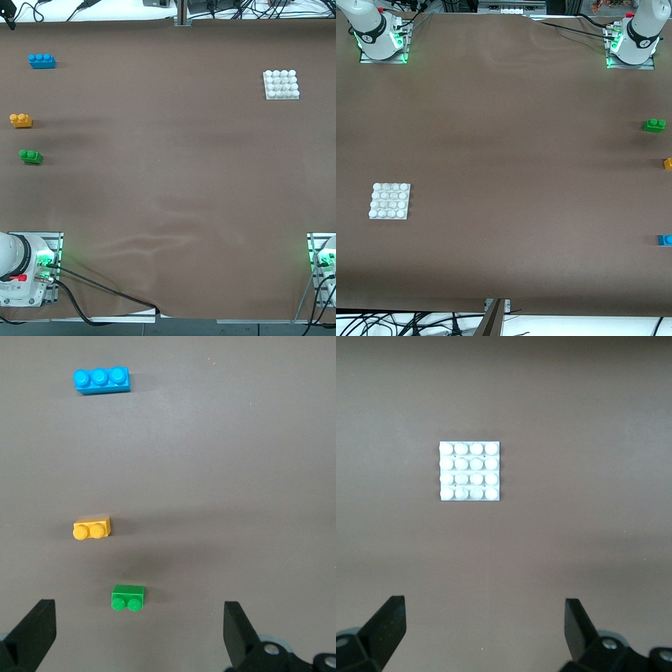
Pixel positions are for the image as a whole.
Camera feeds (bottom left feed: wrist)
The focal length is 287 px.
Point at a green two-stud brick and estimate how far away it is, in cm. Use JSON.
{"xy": [127, 597], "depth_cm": 56.5}
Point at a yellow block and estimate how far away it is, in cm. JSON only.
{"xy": [93, 528], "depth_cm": 53.5}
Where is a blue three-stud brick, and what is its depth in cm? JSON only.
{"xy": [101, 378], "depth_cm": 49.6}
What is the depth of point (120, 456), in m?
0.558
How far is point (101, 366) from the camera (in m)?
0.529
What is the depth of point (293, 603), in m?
0.611
